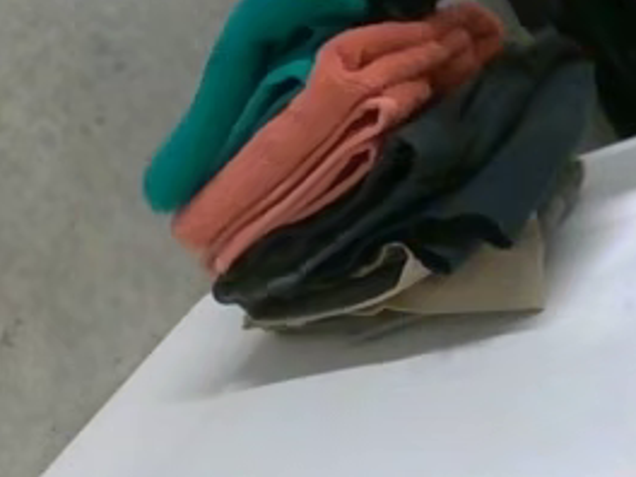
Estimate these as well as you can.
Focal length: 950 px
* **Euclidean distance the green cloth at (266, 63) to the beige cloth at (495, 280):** 19.2 cm
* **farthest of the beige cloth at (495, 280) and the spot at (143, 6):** The spot at (143, 6)
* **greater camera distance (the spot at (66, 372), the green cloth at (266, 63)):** The spot at (66, 372)
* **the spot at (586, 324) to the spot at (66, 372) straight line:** 48.6 cm
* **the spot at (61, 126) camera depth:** 90.6 cm
